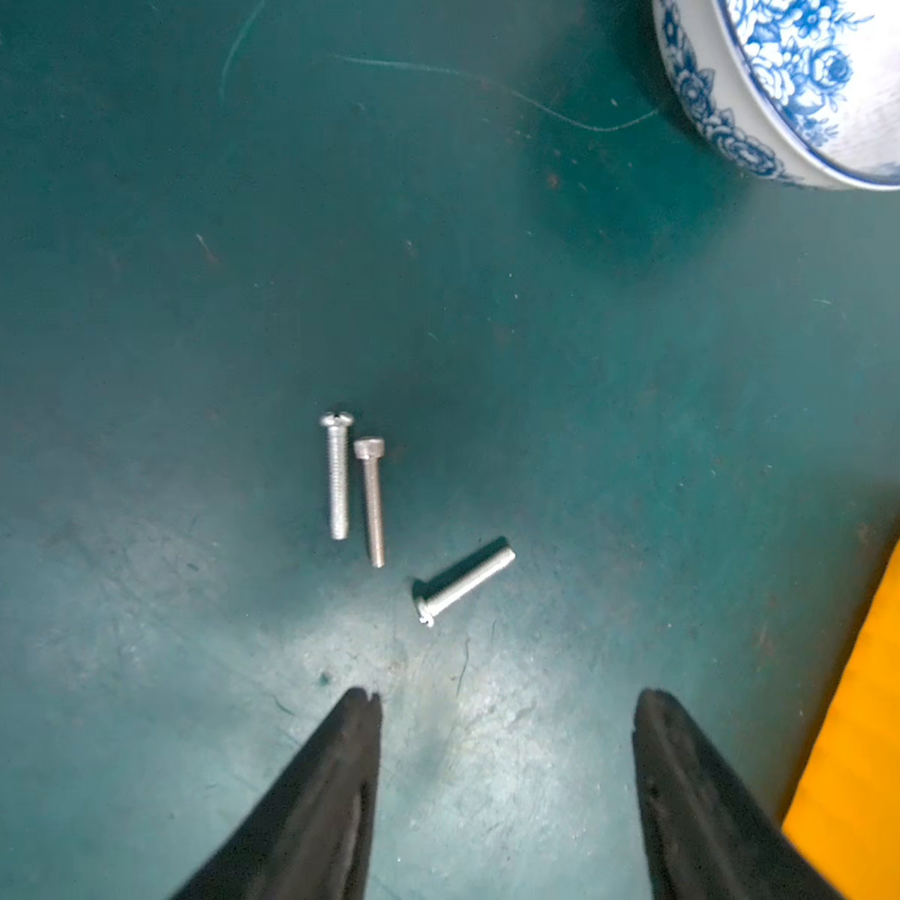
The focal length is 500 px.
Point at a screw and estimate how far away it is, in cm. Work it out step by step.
Pixel: (369, 448)
Edges: (369, 437), (369, 547)
Size in pixels = 547 - 437 = 110 px
True size ≈ 3.0 cm
Depth = focal length * true size / size in pixels = 500 * 3.0 / 110 = 13.6 cm
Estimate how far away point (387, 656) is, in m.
0.147
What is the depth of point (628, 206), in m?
0.165
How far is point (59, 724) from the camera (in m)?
0.124
